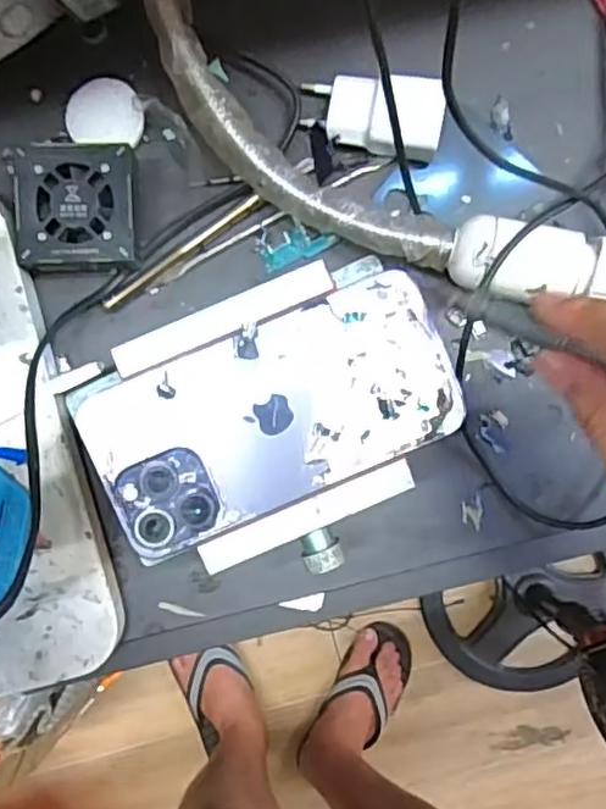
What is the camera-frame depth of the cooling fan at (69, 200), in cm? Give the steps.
Edges: (13, 207), (134, 207)
Actual size parallel to the image plane ≈ 6.0 cm
Apparent size = 134 - 13 = 121 px
Focal length ≈ 730 px
Distance = focal length × actual size / apparent size = 730 × 6.0 / 121 = 36.2 cm
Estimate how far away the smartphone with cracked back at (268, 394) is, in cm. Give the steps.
Edges: (97, 477), (436, 329)
Actual size parallel to the image plane ≈ 16.1 cm
Apparent size = √((436 - 97)² + (477 - 329)²) = 370 px
Distance = focal length × actual size / apparent size = 730 × 16.1 / 370 = 31.8 cm
